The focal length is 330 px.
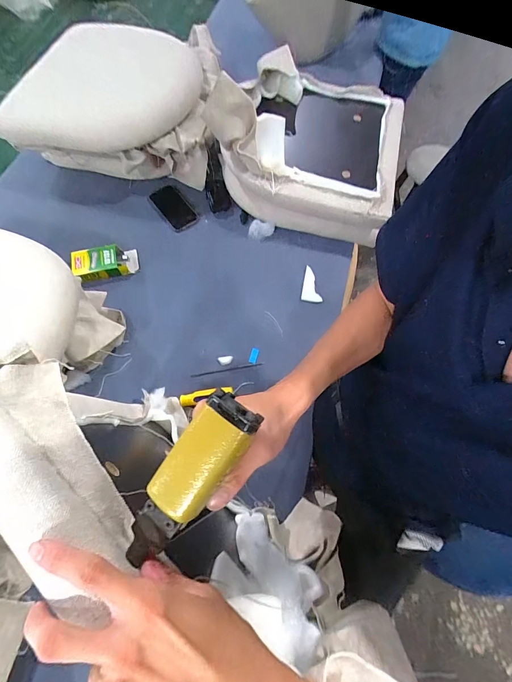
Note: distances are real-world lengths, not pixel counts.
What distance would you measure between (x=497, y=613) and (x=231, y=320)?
1.41m

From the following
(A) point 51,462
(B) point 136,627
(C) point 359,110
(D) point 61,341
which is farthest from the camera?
(C) point 359,110

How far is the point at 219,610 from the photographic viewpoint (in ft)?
0.72

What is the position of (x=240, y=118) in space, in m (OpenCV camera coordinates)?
(-0.033, -0.471, 0.699)

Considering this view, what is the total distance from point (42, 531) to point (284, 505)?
1.597ft

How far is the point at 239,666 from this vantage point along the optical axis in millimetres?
196

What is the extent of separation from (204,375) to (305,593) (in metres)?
0.43

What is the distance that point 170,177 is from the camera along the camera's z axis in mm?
944

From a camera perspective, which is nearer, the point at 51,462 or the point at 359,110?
the point at 51,462

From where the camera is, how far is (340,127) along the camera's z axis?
0.85 m

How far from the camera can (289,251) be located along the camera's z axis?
862 mm

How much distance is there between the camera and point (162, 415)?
2.099ft

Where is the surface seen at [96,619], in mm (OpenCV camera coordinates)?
(-103, 181, 214)

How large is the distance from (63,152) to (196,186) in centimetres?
39.8

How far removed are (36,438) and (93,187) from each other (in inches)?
36.76

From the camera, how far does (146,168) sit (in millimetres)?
914

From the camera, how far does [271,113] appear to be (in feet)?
2.54

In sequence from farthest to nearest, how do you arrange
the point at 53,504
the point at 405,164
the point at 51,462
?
the point at 405,164
the point at 51,462
the point at 53,504

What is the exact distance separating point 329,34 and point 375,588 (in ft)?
4.51

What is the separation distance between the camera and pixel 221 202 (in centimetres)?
91.6

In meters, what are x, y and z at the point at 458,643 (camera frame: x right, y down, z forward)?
(0.706, 1.054, 1.150)

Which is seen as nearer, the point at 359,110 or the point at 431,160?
the point at 359,110

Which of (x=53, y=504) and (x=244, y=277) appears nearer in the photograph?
(x=53, y=504)
